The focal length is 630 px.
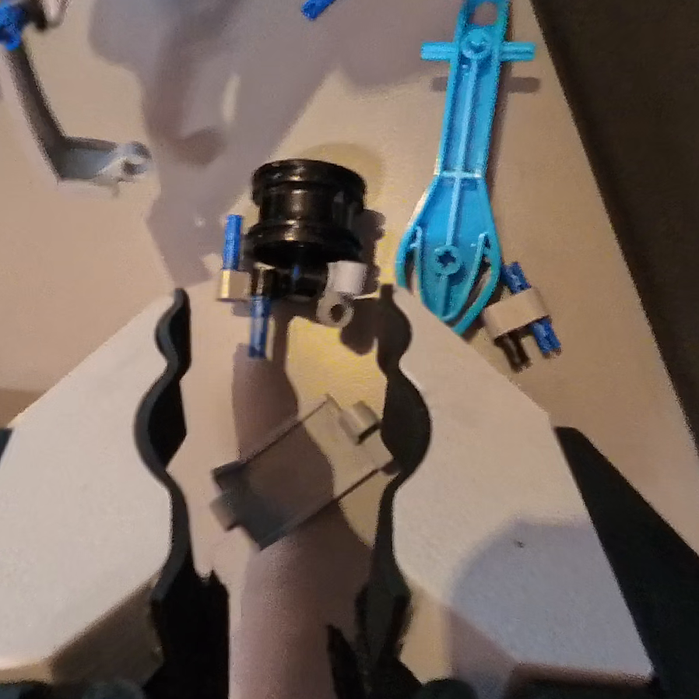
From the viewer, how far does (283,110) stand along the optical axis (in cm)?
18.6

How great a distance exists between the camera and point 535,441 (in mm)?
92

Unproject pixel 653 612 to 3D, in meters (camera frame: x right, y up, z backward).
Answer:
(0.032, -0.028, -0.070)

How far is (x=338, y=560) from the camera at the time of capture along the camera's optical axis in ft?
0.540

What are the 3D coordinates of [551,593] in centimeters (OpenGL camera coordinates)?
(2.2, -2.7, -7.1)

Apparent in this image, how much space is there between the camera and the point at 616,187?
160 mm

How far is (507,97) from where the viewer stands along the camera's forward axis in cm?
17.6

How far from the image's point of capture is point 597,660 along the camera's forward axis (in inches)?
2.55

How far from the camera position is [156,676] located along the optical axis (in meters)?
0.167

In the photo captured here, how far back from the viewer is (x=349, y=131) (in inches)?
7.16

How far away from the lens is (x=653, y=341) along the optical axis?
0.161 metres

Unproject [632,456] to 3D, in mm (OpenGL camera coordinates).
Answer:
(66, -26, -158)
